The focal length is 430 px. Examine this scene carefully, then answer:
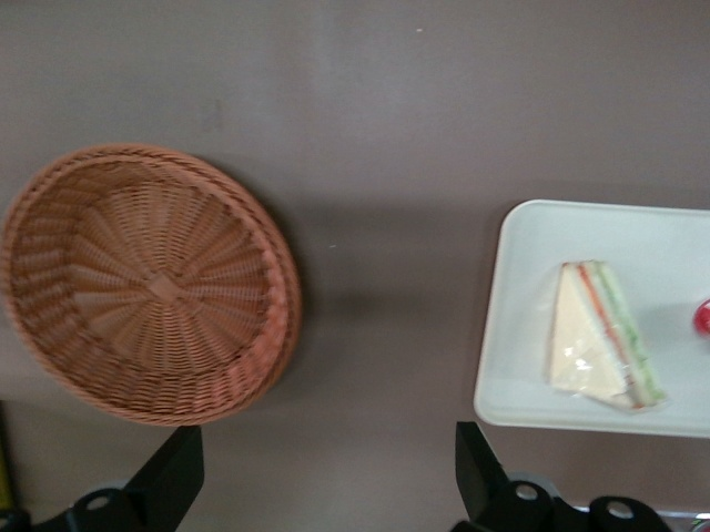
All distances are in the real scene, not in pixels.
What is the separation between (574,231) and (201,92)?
396mm

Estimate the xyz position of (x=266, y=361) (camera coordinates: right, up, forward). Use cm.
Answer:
(-9.4, -9.3, 44.4)

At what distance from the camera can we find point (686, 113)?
0.406 m

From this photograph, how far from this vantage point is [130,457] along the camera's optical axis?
0.548 meters

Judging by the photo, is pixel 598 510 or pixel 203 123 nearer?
pixel 598 510

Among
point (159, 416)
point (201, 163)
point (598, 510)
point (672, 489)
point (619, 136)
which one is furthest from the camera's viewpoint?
point (672, 489)

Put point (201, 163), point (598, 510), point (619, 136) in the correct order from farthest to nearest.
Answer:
point (619, 136), point (201, 163), point (598, 510)

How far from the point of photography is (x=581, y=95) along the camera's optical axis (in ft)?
1.322

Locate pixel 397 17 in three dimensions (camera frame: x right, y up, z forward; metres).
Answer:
(0.036, 0.231, 0.387)

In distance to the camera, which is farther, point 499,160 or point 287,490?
point 287,490

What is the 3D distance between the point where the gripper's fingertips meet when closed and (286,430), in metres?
0.396

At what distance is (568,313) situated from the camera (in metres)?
0.461

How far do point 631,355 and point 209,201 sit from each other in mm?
459

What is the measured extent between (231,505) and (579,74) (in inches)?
25.29

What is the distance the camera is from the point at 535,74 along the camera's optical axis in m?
0.399

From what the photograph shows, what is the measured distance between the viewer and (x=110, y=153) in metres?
0.380

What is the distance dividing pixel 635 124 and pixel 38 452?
0.785 metres

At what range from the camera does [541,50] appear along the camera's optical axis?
0.392 metres

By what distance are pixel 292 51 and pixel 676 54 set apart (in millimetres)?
351

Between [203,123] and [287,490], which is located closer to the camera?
[203,123]

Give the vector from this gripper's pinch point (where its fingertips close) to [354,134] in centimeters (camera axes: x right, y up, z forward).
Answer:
(0.8, 18.7, 25.5)

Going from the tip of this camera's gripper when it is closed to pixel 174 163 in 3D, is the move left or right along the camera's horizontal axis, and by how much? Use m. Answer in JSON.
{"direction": "left", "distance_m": 0.152}

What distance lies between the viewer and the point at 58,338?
0.455 m

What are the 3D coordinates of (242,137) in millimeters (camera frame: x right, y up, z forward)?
(-114, 132, 422)

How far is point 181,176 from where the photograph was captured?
0.407m

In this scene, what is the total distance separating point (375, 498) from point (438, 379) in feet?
0.627

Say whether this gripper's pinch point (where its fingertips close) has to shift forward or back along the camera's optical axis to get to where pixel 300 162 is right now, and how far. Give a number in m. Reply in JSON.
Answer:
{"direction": "forward", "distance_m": 0.265}
